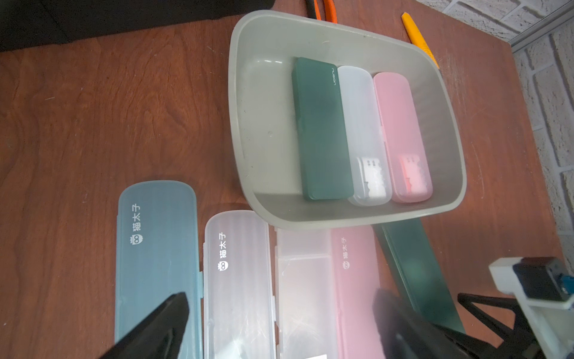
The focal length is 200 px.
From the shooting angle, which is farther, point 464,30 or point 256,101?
point 464,30

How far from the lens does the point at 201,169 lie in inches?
9.89

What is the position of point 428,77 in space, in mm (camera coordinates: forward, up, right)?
(344, 173, 250)

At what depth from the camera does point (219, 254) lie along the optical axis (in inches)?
8.96

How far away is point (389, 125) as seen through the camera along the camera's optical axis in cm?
33.4

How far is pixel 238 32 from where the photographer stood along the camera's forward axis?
23.0 cm

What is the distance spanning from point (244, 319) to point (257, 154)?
0.611 feet

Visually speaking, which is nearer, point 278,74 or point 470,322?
point 278,74

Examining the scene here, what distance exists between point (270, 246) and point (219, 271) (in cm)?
6.5

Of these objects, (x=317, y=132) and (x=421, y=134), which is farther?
(x=421, y=134)

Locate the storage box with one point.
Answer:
(238, 108)

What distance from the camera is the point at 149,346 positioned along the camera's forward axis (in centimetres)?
6.6

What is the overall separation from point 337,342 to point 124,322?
0.237 m

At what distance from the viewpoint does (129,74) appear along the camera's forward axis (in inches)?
9.69

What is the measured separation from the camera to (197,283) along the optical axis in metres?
0.219

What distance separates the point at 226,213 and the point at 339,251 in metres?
0.157

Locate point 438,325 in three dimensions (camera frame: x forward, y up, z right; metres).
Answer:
(0.283, -0.186, 0.220)

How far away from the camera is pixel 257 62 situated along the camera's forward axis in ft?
0.966
